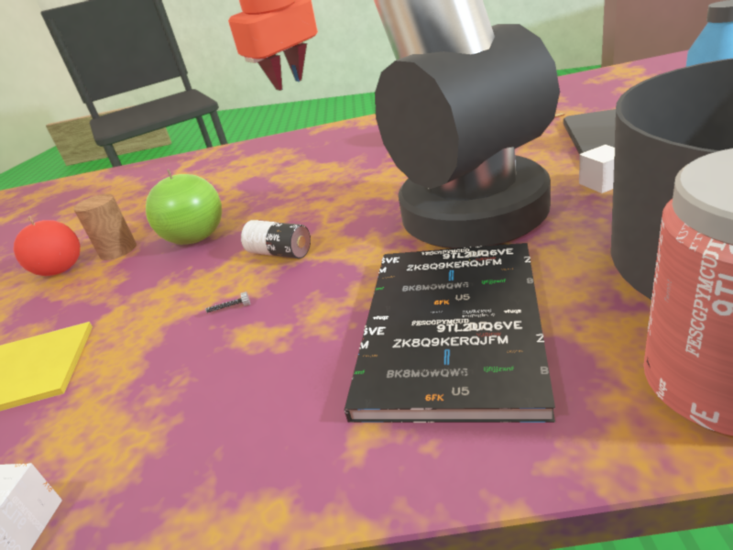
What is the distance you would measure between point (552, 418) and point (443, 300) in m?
0.122

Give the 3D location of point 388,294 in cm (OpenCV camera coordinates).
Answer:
(1.7, 1.5, 41.0)

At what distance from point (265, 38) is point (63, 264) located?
0.351 meters

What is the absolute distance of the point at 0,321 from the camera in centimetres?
52.0

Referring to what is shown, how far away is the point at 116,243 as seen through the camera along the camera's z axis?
0.585 meters

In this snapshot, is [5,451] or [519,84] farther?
[519,84]

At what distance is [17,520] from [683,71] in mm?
537

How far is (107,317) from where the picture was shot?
0.487m

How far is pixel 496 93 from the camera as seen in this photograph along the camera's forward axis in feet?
1.347

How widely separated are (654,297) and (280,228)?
12.86 inches

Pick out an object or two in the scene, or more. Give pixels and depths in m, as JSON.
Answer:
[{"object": "cylinder", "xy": [105, 226], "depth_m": 0.572}, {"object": "block", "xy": [597, 169], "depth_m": 0.498}, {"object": "bolt", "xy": [230, 303], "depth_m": 0.453}, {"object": "battery", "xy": [276, 238], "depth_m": 0.497}]

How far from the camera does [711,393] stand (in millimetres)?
257

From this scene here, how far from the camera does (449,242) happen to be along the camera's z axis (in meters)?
0.465

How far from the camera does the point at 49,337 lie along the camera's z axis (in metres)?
0.465

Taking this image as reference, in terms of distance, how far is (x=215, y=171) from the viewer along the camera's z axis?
30.61 inches

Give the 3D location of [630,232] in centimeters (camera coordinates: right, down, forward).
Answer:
(18.3, -2.9, 36.4)

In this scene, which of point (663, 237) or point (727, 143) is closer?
point (663, 237)

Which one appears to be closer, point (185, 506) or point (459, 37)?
point (185, 506)
